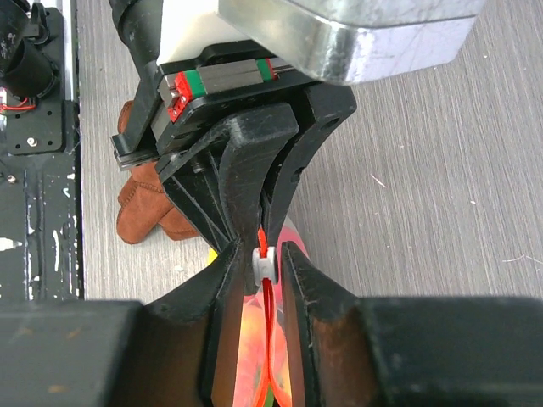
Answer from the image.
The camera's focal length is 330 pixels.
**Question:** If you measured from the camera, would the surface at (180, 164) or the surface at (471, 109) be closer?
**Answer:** the surface at (180, 164)

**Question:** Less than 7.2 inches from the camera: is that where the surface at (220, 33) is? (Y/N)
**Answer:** Y

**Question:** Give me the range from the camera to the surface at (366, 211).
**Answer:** 16.4 inches

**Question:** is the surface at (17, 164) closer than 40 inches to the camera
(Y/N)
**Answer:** Y

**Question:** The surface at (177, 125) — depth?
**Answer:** 4.1 inches

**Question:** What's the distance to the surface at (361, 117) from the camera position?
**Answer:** 17.0 inches

